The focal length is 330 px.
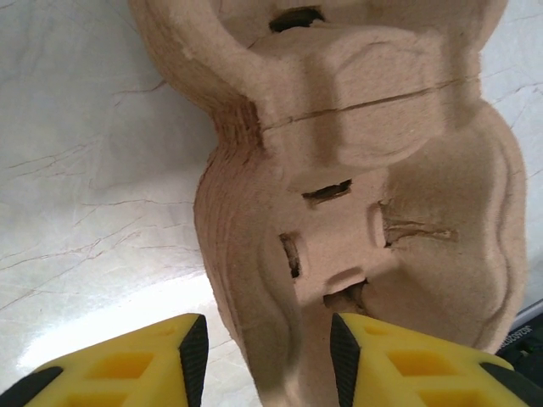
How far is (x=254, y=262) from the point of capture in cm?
8.0

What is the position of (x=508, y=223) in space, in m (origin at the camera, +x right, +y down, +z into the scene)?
(0.084, 0.006, 0.114)

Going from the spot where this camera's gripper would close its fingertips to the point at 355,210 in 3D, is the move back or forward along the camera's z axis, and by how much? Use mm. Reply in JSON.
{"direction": "forward", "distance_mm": 44}

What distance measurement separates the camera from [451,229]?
126mm

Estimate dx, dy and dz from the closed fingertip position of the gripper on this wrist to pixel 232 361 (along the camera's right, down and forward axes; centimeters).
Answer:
(-2.1, 5.6, 10.1)

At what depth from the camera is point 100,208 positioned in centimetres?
15.6

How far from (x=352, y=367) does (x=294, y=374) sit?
0.025 metres

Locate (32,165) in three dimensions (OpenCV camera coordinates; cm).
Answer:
(-10.2, -1.7, 14.3)

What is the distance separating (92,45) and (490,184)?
16.6 centimetres

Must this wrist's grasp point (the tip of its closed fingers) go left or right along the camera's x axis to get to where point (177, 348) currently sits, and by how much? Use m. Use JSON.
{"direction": "left", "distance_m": 0.019}

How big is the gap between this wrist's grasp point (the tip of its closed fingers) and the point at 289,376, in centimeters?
1.3

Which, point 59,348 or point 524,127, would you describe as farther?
point 524,127

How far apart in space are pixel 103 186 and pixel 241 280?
105 millimetres

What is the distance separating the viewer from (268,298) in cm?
8.3

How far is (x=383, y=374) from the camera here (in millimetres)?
59

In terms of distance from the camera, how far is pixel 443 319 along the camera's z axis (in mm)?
131

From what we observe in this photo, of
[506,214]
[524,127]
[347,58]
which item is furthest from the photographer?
[524,127]

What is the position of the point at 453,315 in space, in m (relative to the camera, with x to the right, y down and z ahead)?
(0.073, 0.043, 0.130)

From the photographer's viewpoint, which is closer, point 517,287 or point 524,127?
point 517,287

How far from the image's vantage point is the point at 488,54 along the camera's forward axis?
0.217 metres

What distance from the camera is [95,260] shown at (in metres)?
0.159

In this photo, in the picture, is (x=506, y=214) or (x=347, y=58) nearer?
(x=347, y=58)

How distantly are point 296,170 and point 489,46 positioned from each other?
21.1 centimetres

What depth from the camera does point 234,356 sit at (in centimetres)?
19.3

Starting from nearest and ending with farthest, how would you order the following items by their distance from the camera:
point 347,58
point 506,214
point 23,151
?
1. point 347,58
2. point 506,214
3. point 23,151

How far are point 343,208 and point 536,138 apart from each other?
0.696 feet

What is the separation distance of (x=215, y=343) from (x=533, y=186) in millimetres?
263
